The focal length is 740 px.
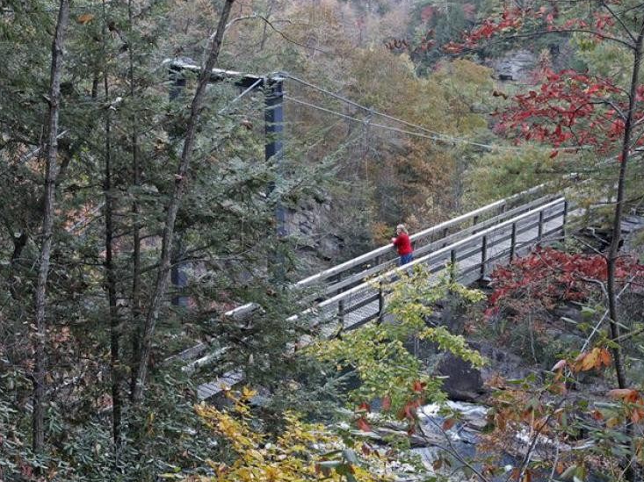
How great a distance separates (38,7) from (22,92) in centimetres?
57

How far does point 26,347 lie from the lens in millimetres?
4592

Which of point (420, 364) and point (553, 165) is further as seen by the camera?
point (420, 364)

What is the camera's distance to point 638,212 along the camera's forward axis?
11.4 meters

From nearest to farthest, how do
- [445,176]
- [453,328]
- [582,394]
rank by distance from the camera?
[582,394] < [453,328] < [445,176]

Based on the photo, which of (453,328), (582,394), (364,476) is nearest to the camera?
(582,394)

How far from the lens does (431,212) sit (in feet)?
67.5

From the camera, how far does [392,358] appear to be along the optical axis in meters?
8.93

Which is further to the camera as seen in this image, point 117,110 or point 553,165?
point 553,165

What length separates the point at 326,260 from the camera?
20672mm

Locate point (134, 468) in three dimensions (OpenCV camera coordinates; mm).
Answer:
(-1096, 1332, 4336)

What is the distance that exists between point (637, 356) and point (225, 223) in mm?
6572

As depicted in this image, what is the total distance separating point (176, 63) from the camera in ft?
22.0

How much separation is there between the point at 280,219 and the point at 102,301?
2.22m

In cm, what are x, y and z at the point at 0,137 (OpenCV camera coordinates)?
(-230, -74, 530)

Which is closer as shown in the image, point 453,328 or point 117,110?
point 117,110

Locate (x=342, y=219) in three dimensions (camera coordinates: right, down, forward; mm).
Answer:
(581, -605, 21198)

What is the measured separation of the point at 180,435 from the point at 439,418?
19.3 feet

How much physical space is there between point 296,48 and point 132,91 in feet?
49.3

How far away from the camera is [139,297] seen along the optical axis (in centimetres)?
581

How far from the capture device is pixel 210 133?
20.3ft

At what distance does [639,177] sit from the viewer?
612cm

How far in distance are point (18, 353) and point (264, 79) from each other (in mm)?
3599
